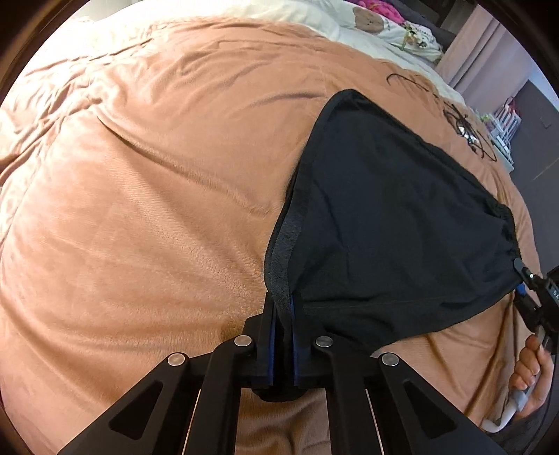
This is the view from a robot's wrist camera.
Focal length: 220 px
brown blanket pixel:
x=157, y=209
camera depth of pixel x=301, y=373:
6.2 centimetres
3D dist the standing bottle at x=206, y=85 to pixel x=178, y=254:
not visible
